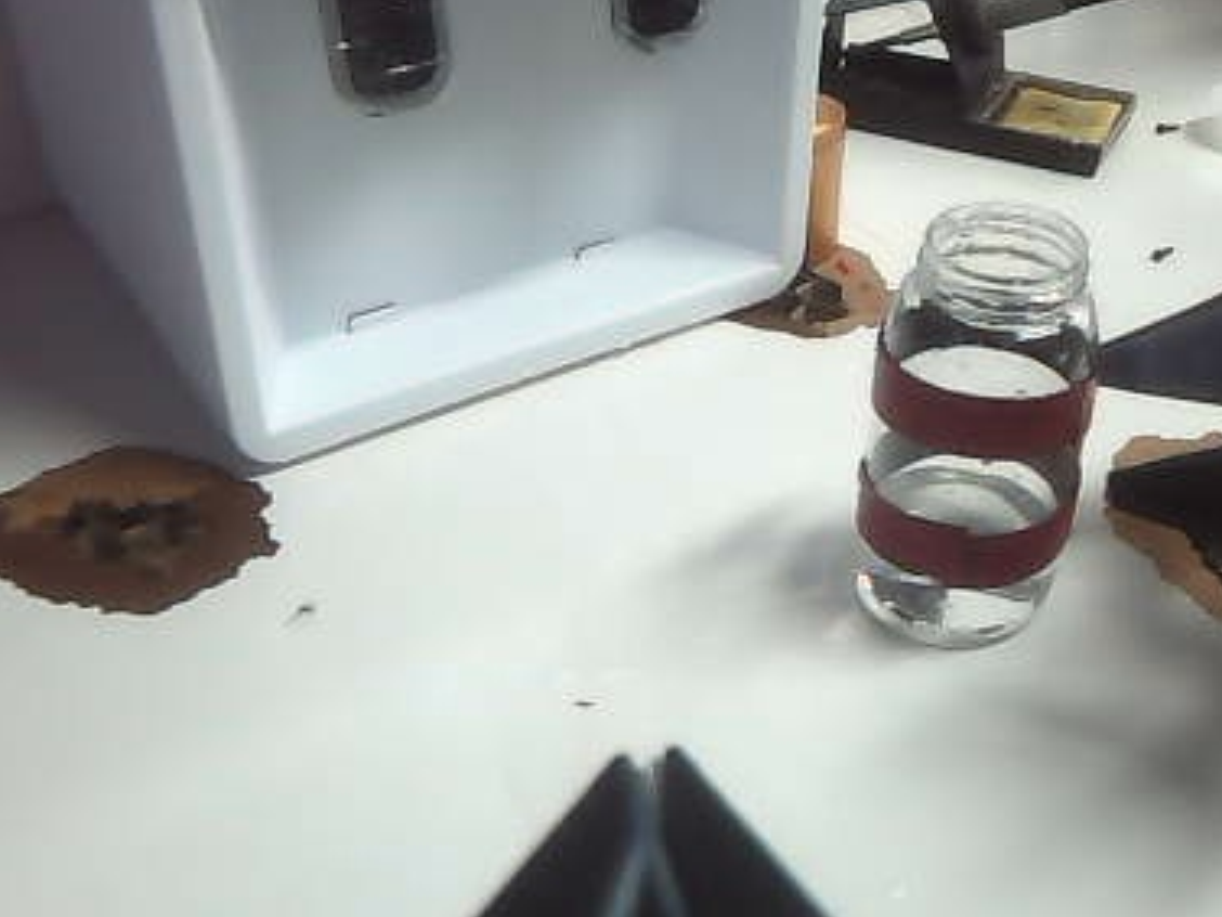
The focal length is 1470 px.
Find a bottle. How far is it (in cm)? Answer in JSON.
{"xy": [986, 356], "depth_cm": 40.3}
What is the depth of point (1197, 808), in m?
0.412
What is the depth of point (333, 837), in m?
0.405
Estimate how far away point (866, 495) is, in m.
0.453
